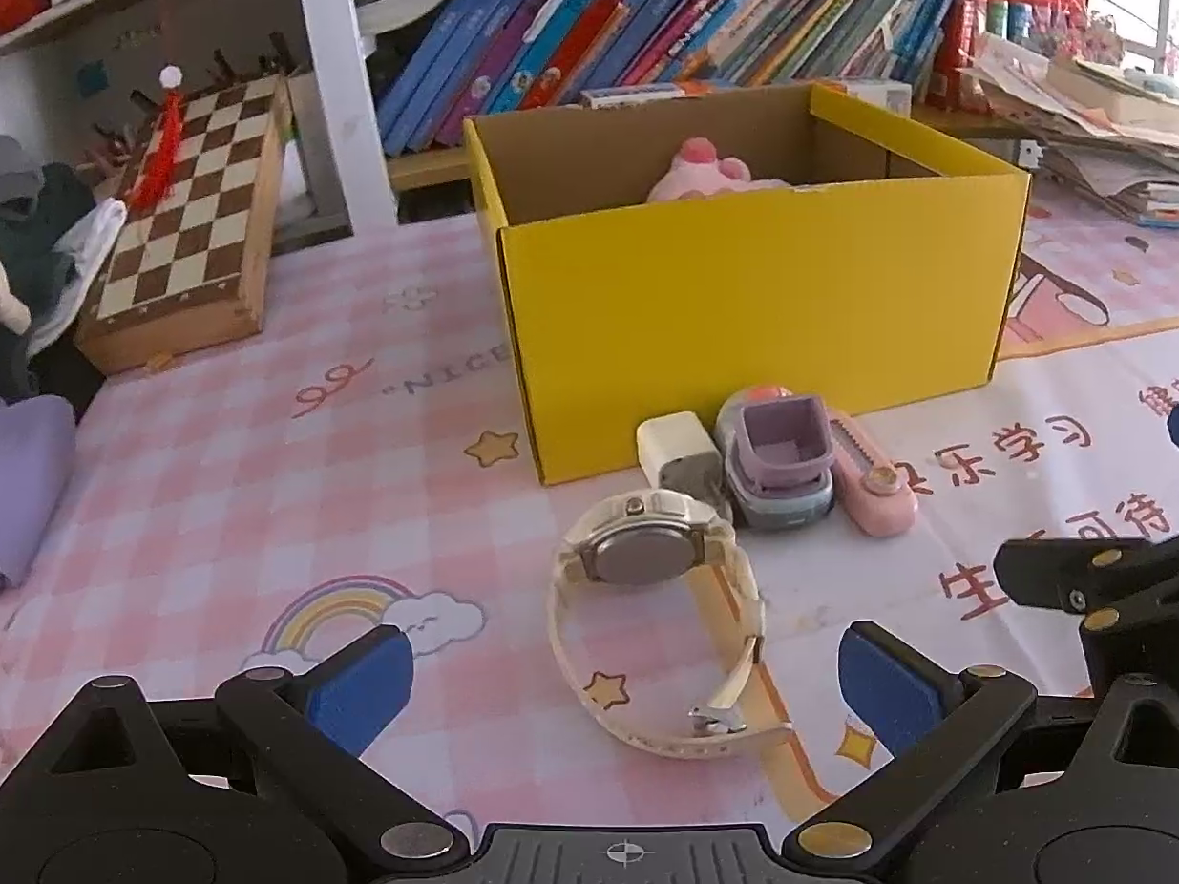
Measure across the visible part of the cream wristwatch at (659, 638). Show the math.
True size: about 8.6 cm
Opposite edges: (626, 494), (687, 758)
Size in the image = sqrt((687 - 626)^2 + (758 - 494)^2) = 271 px
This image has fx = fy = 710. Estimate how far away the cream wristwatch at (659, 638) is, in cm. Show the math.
Distance = focal length * true size / size in the image = 710 * 8.6 / 271 = 22.5 cm
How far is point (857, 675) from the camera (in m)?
0.124
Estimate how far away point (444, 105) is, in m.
0.598
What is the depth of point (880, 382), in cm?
31.9
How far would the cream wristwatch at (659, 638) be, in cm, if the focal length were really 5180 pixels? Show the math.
Distance = focal length * true size / size in the image = 5180 * 8.6 / 271 = 164.4 cm
